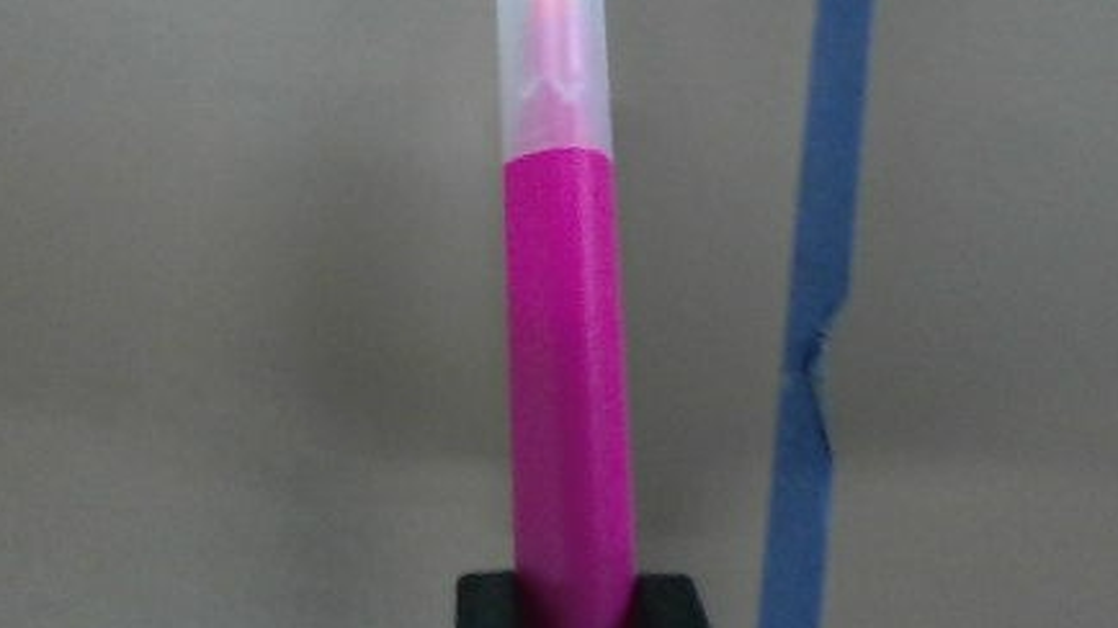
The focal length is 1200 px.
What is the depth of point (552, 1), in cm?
17.0
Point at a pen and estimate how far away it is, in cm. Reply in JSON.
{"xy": [570, 423], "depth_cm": 15.3}
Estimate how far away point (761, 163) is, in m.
0.200
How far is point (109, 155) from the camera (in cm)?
19.6
